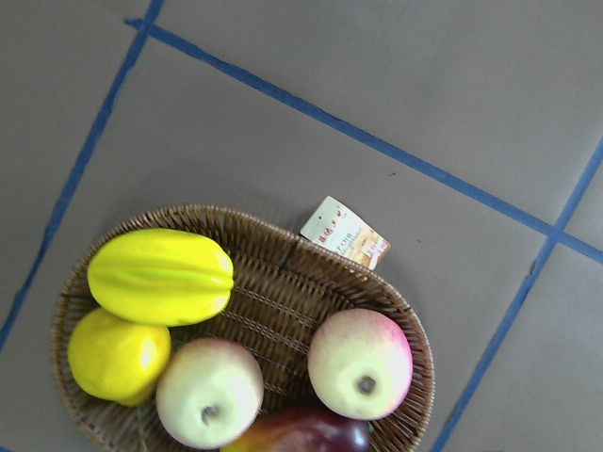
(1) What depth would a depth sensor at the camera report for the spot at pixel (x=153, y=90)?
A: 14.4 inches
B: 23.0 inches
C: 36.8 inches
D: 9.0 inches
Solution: A
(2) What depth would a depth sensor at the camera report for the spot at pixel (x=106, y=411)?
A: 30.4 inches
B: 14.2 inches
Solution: B
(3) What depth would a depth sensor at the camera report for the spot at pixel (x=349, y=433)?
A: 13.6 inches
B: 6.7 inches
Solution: A
